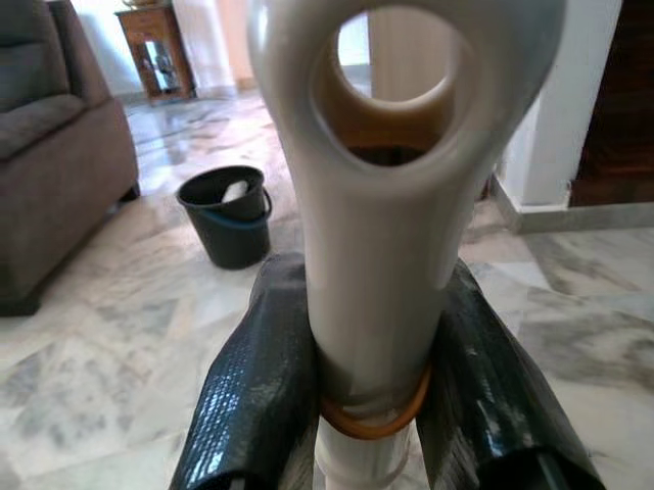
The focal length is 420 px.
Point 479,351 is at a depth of 63 millimeters.
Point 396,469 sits 106 millimeters from the camera.
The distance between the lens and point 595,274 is 1160 millimeters.
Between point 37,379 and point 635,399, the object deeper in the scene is point 37,379.
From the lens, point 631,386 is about 890 millimeters away.
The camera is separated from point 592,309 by 1055 millimeters.
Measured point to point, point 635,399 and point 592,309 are 246 millimeters apart.
